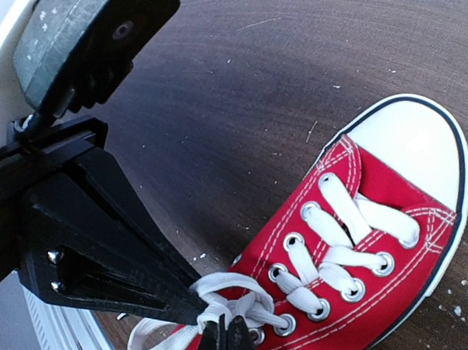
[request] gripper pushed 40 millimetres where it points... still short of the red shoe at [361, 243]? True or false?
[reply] False
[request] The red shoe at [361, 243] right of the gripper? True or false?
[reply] True
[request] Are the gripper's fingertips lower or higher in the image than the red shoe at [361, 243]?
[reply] Lower
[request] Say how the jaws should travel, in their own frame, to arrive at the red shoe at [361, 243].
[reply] Right 56 millimetres, then up 26 millimetres, then forward 18 millimetres
